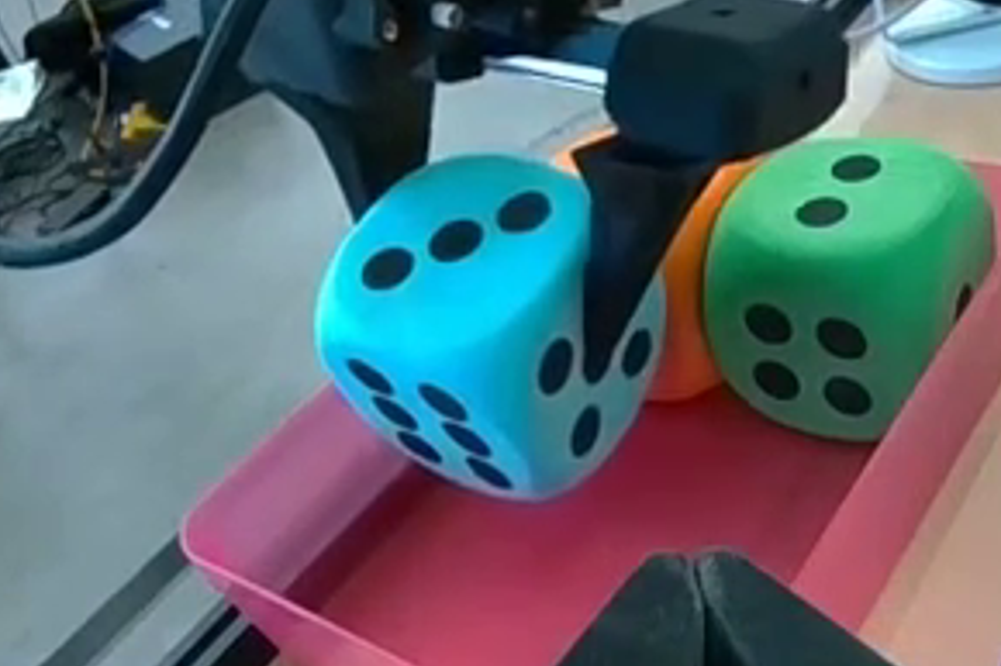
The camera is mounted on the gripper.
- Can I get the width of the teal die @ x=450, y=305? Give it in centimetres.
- 10.4 centimetres.
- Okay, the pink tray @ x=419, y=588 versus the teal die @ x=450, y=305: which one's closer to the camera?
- The teal die.
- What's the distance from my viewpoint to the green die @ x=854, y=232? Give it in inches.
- 13.8 inches.
